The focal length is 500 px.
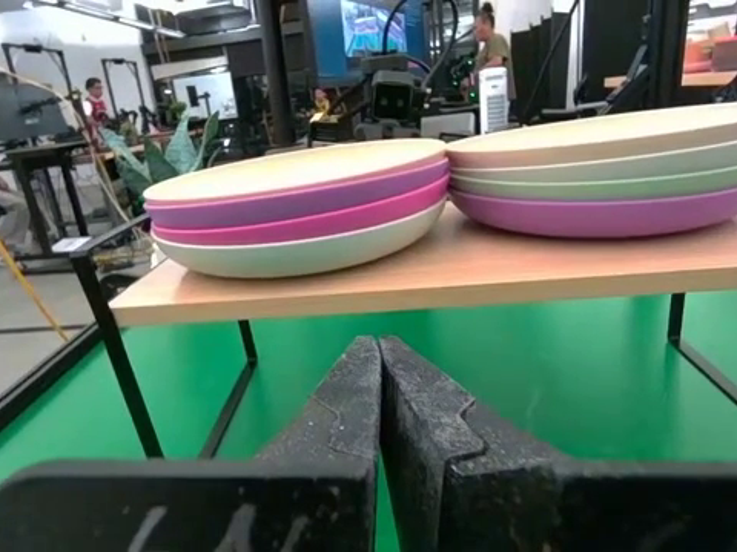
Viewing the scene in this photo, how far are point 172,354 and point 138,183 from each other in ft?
0.843

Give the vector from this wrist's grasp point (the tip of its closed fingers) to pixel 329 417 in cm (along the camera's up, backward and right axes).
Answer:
(0.1, 4.1, -0.8)

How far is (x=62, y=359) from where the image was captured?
0.508 metres

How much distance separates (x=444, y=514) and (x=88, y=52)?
4.952m

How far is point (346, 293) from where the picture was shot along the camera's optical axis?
0.264 m

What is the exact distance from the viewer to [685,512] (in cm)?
3.7

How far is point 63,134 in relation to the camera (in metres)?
3.495

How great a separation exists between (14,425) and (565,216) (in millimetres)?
483

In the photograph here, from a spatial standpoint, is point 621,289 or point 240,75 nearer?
point 621,289

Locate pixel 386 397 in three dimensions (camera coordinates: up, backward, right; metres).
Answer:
(-0.021, -0.085, 0.003)

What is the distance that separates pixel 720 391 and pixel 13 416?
1.961 feet

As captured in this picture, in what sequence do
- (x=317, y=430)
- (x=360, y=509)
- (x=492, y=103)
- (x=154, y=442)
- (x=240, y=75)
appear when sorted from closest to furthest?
(x=360, y=509)
(x=317, y=430)
(x=154, y=442)
(x=492, y=103)
(x=240, y=75)

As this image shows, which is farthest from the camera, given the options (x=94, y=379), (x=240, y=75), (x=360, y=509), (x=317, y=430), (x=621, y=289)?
(x=240, y=75)

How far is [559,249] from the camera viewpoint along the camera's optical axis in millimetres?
291

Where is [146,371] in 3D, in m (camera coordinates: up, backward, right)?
(-0.100, -0.502, -0.232)

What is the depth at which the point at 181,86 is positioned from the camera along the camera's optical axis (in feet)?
12.604

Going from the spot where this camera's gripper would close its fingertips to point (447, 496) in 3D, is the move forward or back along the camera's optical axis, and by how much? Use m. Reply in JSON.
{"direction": "back", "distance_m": 0.049}

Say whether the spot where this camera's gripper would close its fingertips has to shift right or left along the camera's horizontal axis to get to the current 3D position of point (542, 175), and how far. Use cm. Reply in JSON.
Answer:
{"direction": "right", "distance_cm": 9.2}

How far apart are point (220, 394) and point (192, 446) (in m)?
0.074

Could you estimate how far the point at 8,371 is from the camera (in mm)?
1984

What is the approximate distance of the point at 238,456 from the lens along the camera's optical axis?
0.367 m

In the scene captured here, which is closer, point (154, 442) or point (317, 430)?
point (317, 430)

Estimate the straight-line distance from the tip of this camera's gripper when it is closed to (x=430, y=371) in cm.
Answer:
2.4

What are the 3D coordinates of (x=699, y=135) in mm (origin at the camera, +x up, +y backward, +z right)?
(68, -251, 160)

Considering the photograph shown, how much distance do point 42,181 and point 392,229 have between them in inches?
156.39

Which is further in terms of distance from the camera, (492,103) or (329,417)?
(492,103)

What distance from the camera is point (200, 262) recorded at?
27.5cm
